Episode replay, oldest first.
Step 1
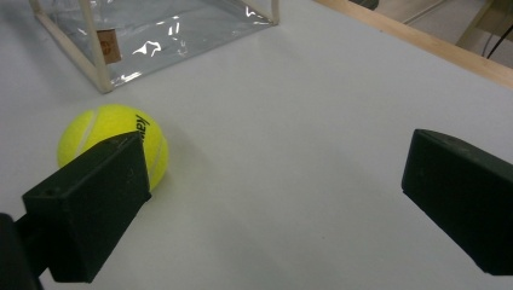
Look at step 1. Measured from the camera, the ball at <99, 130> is 15.4 cm away.
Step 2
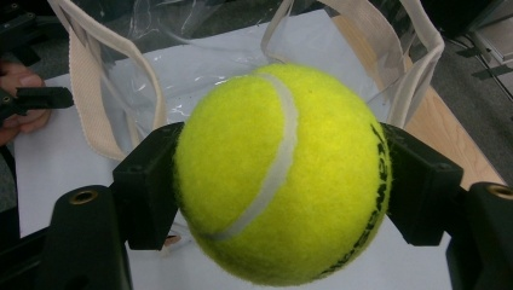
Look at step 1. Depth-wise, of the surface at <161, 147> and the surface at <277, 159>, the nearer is the surface at <161, 147>.
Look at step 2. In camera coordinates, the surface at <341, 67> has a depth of 40.4 cm.
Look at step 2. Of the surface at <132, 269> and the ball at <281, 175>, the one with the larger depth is the surface at <132, 269>.
